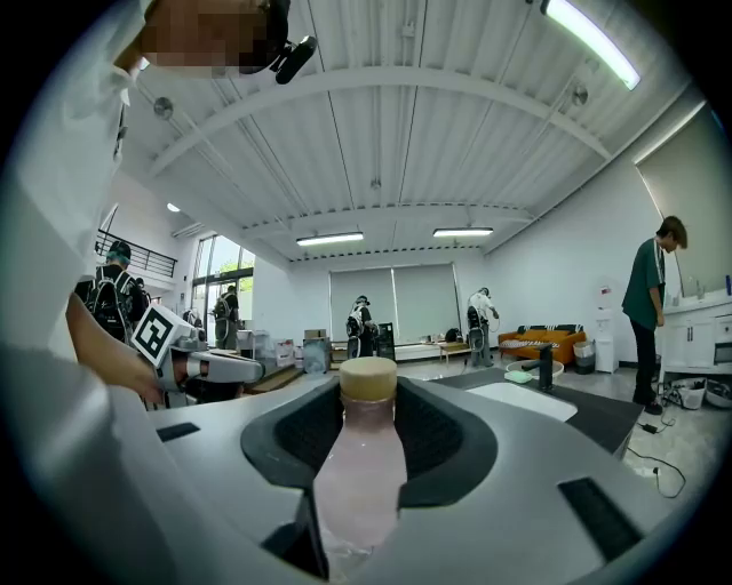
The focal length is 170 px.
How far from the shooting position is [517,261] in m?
3.305

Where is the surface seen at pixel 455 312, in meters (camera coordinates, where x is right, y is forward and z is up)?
(2.490, 4.609, -0.532)

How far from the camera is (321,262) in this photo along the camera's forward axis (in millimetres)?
4813

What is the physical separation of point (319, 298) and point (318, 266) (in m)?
0.922

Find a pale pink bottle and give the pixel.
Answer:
(360, 457)

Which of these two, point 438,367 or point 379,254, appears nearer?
point 438,367

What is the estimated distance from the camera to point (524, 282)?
10.336 feet

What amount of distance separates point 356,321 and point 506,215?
3.436m

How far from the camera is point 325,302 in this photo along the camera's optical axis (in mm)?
4694

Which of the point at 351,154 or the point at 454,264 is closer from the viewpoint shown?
the point at 351,154

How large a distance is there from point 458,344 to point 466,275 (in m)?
2.045

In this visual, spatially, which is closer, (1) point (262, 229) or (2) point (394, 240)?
(1) point (262, 229)

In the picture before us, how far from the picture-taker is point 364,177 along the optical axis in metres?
2.050

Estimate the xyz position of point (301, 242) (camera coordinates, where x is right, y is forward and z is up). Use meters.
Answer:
(-1.213, 2.946, 0.927)

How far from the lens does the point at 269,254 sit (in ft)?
12.349

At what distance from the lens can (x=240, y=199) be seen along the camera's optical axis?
6.832 feet

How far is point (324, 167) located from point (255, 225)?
1.904 metres

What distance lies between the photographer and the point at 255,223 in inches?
108.61
